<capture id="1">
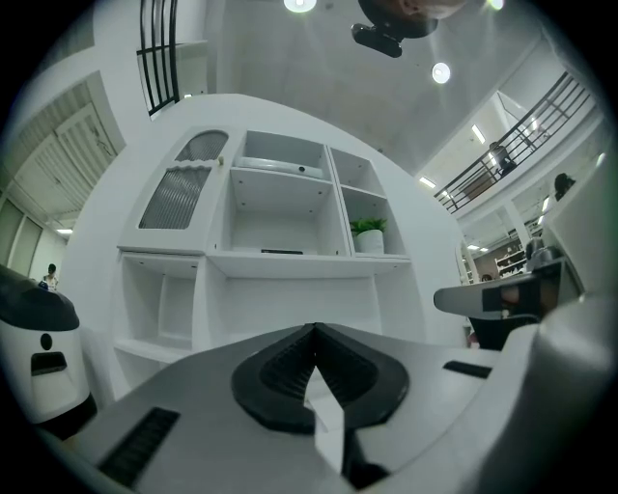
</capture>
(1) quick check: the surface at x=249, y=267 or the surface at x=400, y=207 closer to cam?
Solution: The surface at x=249, y=267.
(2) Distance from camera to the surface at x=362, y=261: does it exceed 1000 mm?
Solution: No.
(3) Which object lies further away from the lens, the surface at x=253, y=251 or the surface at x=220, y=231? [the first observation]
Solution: The surface at x=253, y=251.
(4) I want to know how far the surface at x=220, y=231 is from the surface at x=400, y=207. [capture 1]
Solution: Approximately 1232 mm.
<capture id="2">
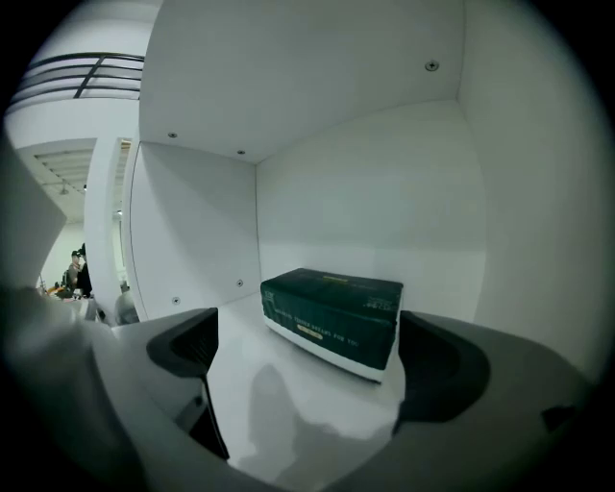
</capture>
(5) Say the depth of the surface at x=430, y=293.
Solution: Approximately 129 mm.
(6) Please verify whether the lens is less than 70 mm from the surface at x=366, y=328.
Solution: No.
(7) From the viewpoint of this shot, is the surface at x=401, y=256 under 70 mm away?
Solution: No.
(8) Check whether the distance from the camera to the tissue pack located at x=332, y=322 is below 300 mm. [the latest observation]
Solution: Yes.
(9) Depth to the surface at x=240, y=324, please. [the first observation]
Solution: Approximately 461 mm.
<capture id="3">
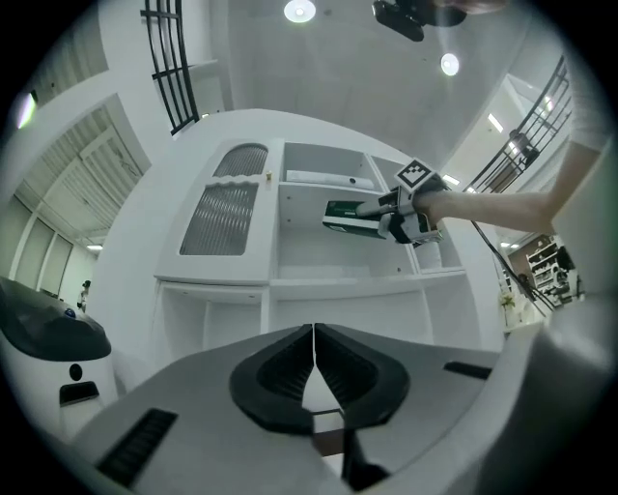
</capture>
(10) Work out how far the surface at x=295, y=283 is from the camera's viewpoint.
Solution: Approximately 306 mm.
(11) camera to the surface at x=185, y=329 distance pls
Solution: Approximately 305 mm.
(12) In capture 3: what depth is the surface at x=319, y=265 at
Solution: Approximately 586 mm.
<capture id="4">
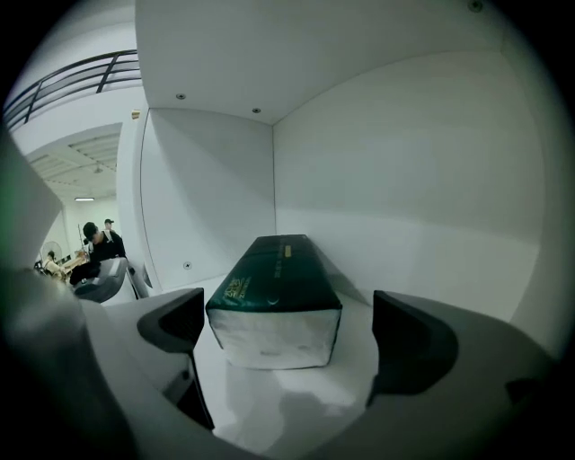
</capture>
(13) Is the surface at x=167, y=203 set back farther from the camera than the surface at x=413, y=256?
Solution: Yes.
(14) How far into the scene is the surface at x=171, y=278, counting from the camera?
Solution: Approximately 175 mm.
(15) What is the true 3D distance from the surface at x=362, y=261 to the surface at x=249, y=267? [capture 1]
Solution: Approximately 347 mm.
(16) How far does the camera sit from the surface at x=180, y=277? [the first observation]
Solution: Approximately 422 mm.
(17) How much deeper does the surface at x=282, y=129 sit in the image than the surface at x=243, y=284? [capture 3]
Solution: Approximately 881 mm.
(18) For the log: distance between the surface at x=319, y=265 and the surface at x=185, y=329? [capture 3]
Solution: Approximately 506 mm.
